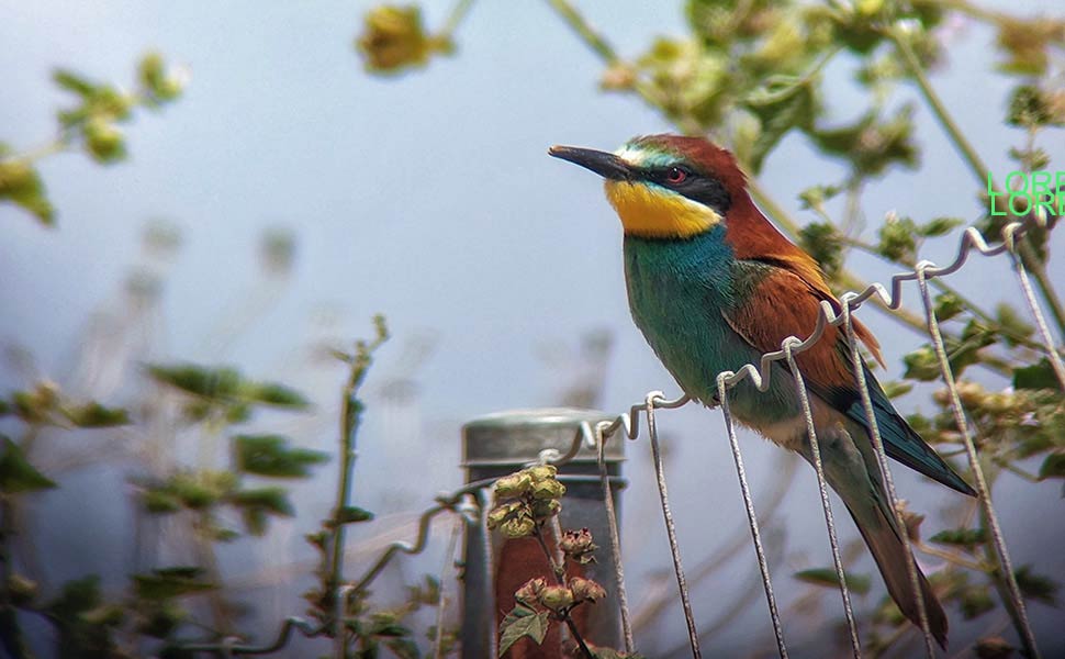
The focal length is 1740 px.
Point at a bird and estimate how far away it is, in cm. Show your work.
Position in the image: (750, 314)
Edges: (623, 147), (943, 644)
Apparent span = √((943 − 623)² + (644 − 147)²) = 591 px
Physical span ≈ 23.9 cm
Distance = focal length × physical span ÷ apparent span = 1740 × 23.9 ÷ 591 = 70.4 cm
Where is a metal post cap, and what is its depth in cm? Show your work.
Position in the image: (535, 436)
Edges: (462, 439), (623, 432)
Apparent span = √((623 − 462)² + (439 − 432)²) = 161 px
Physical span ≈ 5.8 cm
Distance = focal length × physical span ÷ apparent span = 1740 × 5.8 ÷ 161 = 62.7 cm
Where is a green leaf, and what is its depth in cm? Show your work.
Position in the image: (873, 142)
Edges: (815, 143), (912, 141)
Apparent span = √((912 − 815)² + (143 − 141)²) = 97 px
Physical span ≈ 4.6 cm
Distance = focal length × physical span ÷ apparent span = 1740 × 4.6 ÷ 97 = 82.5 cm
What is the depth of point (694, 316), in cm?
70.2
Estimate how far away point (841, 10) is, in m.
0.72
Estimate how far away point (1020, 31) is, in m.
0.77
